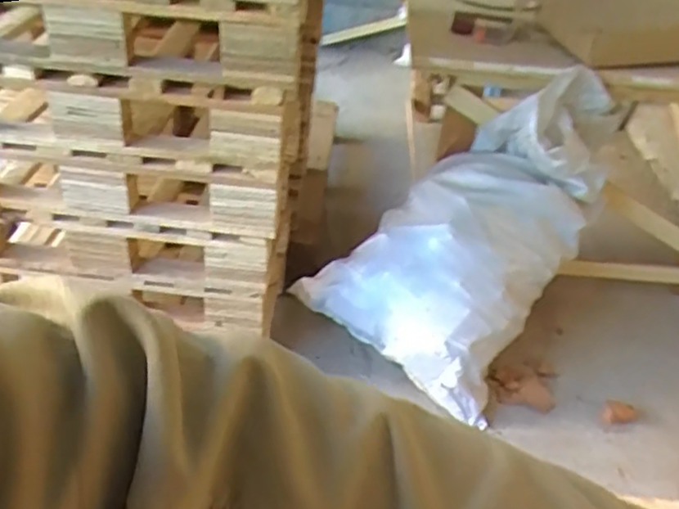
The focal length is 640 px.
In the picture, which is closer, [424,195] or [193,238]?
[193,238]

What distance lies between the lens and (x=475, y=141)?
155.1 centimetres

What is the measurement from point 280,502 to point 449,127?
1.474m

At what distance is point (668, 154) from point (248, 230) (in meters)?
1.932

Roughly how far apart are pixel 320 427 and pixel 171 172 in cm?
107.4

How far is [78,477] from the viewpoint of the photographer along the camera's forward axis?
198 millimetres

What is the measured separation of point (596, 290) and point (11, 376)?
1.740 metres

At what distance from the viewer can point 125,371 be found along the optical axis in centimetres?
21.6

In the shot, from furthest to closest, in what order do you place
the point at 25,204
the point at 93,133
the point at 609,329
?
the point at 609,329 → the point at 25,204 → the point at 93,133

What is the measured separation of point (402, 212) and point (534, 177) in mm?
308

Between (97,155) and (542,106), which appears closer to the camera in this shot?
(97,155)

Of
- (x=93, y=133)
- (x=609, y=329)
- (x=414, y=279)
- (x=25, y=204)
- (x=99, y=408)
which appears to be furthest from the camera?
(x=609, y=329)

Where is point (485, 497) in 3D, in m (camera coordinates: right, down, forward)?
(0.055, 0.092, 0.243)

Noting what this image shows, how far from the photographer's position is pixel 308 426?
0.233 m

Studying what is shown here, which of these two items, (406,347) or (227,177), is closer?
(227,177)

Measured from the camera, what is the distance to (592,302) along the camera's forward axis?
1.707 m

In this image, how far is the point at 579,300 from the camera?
171.4 cm

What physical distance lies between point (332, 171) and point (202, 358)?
1990 mm

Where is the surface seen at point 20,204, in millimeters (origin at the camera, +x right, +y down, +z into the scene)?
(-605, -94, 1209)

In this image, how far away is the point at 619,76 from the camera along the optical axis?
133.4 centimetres

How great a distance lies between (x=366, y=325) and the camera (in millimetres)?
1432

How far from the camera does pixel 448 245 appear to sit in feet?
4.387

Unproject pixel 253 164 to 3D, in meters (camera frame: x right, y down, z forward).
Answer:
(-0.161, -0.167, 1.192)
